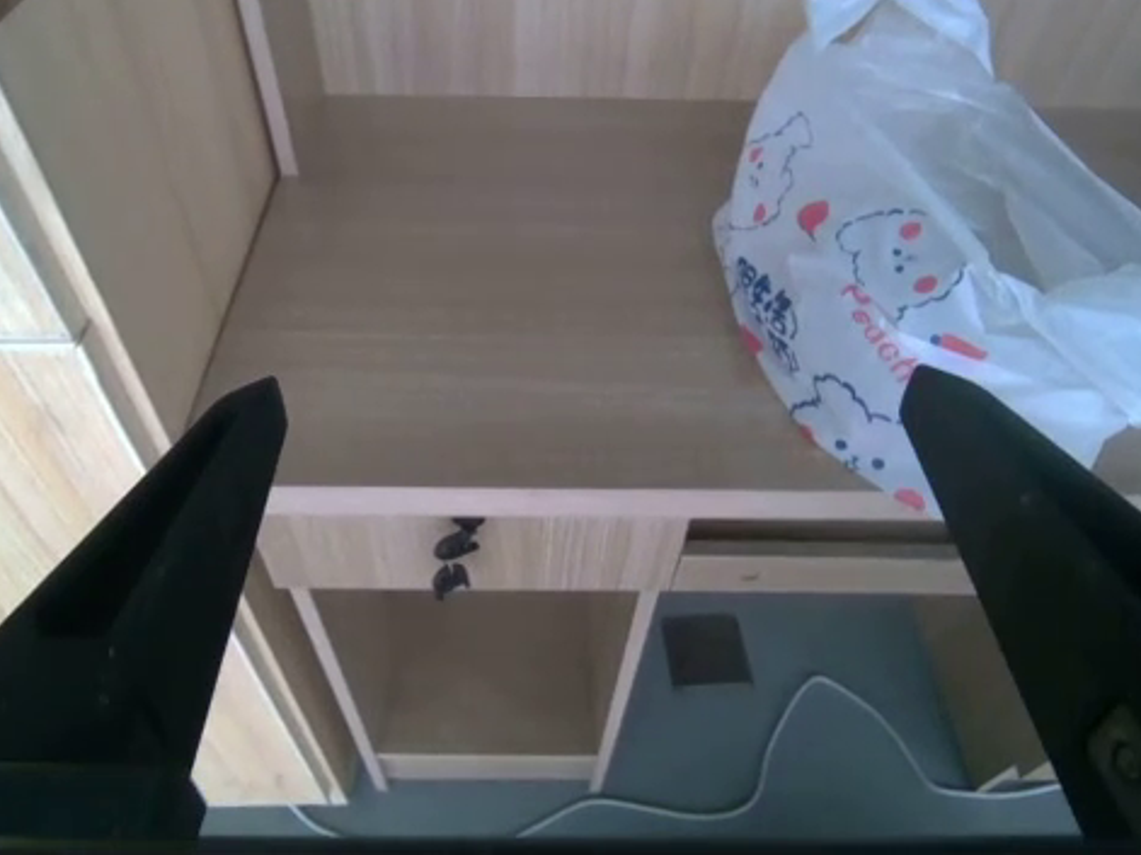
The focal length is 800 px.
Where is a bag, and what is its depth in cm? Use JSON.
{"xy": [929, 240], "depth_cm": 39.5}
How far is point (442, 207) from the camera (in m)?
0.619
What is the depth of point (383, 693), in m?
0.934
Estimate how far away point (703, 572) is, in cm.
55.1
